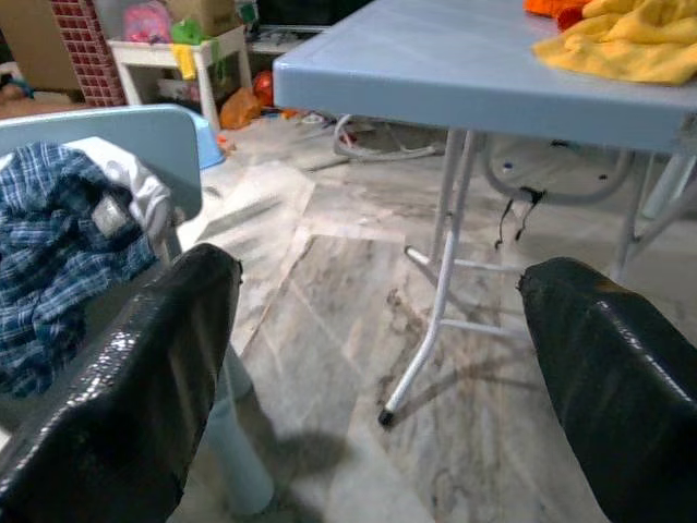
How far is the spot at x=287, y=352 located from the spot at x=571, y=43, in cm?
roughly 89.6cm

How far back from the lens is the spot at x=496, y=435, in cm?
roughly 94.4cm

Estimate, in the real 3D scene, the distance from the spot at x=380, y=36 to the spot at x=317, y=501. Answer in cm.
roughly 81.0cm

The spot at x=119, y=291 is how far from the camera, in cm?
roughly 47.1cm

The spot at x=496, y=435 from the spot at x=218, y=457, distance, in cm?
roughly 57.2cm

